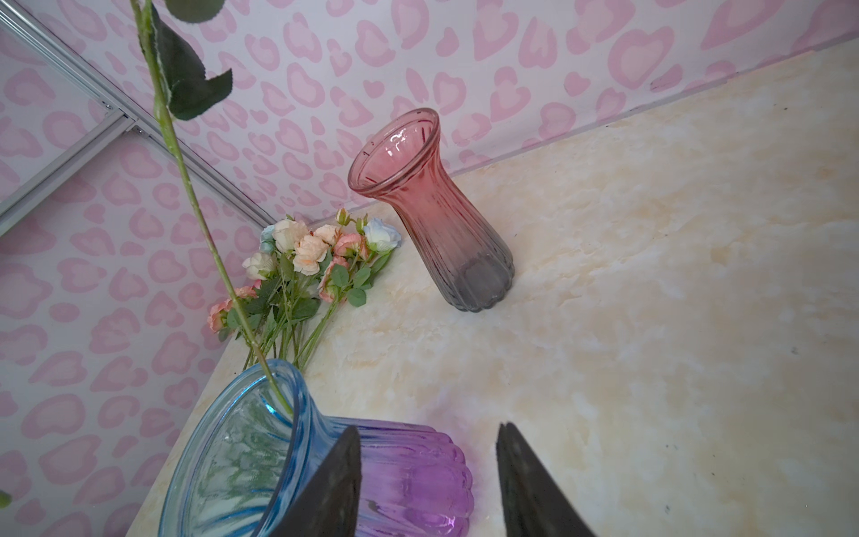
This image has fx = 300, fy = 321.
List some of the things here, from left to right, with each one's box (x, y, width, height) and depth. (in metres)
- blue purple glass vase: [159, 360, 314, 177], 0.190 m
- artificial rose bouquet: [208, 209, 193, 163], 0.563 m
- green flower stem: [296, 296, 45, 78], 0.519 m
- red gray glass vase: [348, 108, 167, 204], 0.310 m

